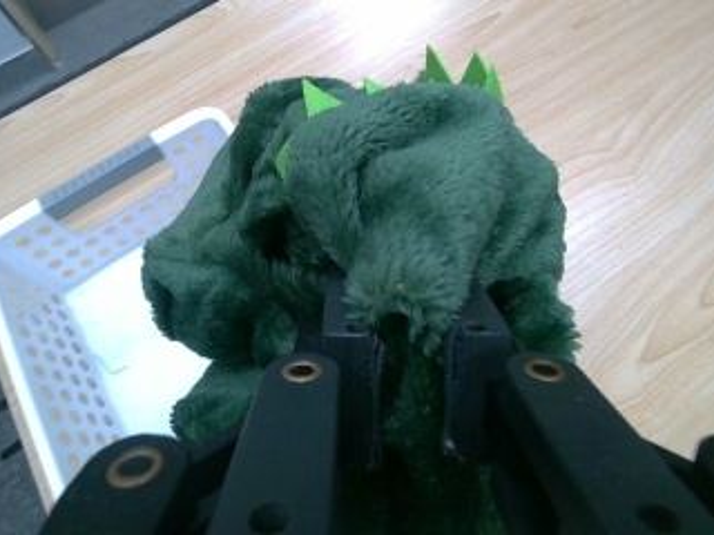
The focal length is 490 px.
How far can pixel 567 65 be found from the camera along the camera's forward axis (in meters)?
0.396

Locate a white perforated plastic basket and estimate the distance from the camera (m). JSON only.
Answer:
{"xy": [30, 302], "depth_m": 0.296}

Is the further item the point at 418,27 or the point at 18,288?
the point at 418,27

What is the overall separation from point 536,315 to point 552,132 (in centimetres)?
31.7

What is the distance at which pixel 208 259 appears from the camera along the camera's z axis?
5.48 inches

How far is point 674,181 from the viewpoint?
34.6 cm

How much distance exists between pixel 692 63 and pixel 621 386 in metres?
0.273

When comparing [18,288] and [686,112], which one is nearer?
[18,288]

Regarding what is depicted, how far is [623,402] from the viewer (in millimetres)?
290

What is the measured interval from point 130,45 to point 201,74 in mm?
1059

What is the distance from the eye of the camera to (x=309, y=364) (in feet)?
0.244

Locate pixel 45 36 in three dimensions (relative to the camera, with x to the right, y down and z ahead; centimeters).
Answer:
(-83.0, -61.6, 126.2)

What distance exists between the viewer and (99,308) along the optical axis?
1.109 feet

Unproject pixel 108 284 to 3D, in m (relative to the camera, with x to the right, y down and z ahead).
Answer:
(-0.180, 0.012, 0.345)

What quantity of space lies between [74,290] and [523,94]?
1.222 feet

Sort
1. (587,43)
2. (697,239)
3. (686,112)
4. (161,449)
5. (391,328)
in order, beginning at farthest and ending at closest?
(587,43) → (686,112) → (697,239) → (391,328) → (161,449)

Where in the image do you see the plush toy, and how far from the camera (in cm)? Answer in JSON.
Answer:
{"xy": [398, 224], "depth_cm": 8.4}

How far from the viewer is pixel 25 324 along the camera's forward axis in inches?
10.89

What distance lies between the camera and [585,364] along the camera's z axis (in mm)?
300
